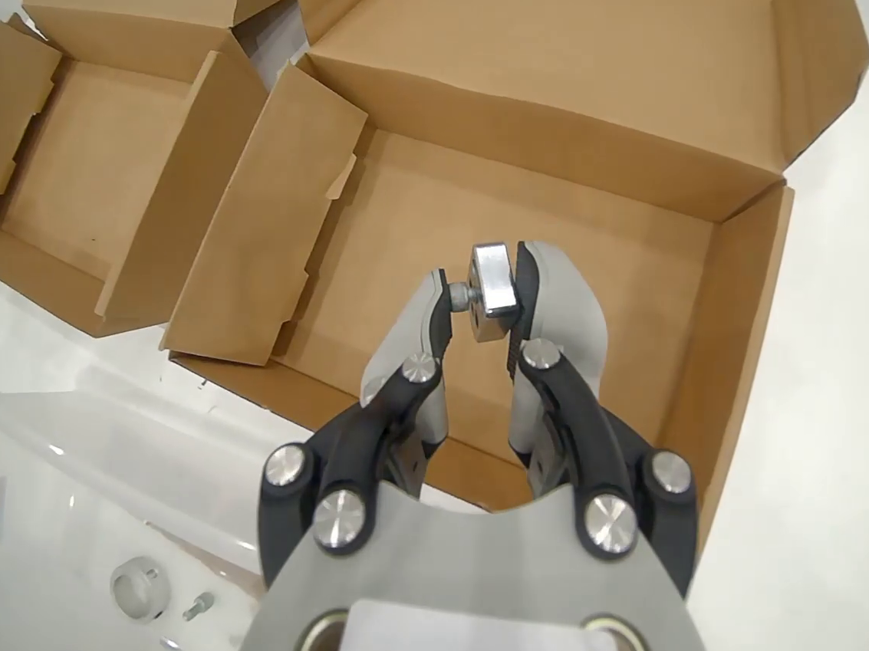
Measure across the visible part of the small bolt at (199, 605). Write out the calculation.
Physical span ≈ 2.5 cm
Opposite edges: (185, 620), (212, 593)
Span in pixels = √((212 − 185)² + (620 − 593)²) = 38 px
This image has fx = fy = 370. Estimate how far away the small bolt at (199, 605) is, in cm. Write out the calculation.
Depth = focal length × physical span / span in pixels = 370 × 2.5 / 38 = 24.3 cm
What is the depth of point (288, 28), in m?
0.331
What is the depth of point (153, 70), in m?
0.338
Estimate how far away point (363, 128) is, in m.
0.295
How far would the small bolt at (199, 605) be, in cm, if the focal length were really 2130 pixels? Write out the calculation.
Depth = focal length × physical span / span in pixels = 2130 × 2.5 / 38 = 140.1 cm
